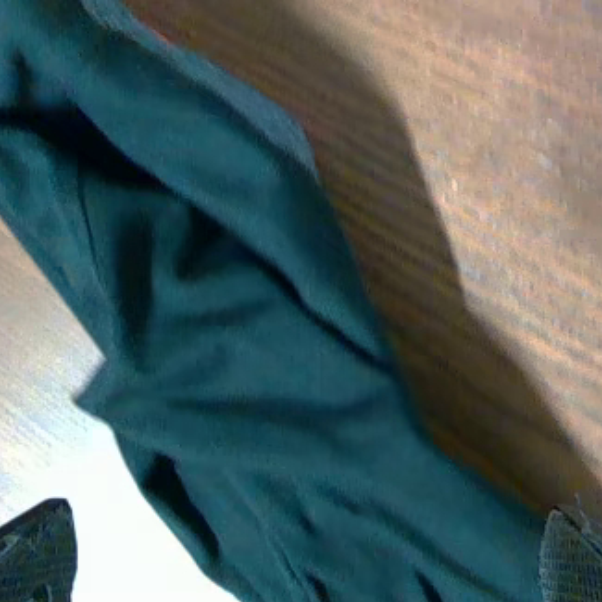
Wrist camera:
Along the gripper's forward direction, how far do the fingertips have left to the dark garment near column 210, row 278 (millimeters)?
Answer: 154 mm
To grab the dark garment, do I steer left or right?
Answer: left
